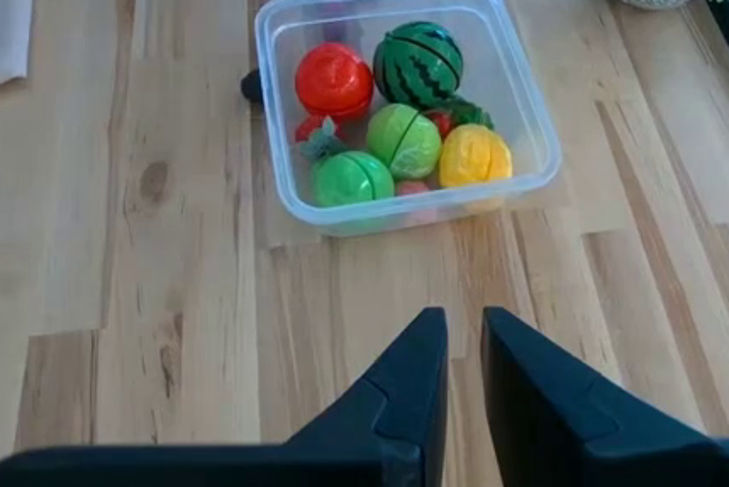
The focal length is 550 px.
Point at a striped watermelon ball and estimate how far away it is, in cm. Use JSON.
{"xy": [417, 63], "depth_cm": 37.9}
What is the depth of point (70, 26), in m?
0.455
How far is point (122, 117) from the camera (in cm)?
41.8
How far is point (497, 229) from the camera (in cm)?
40.3
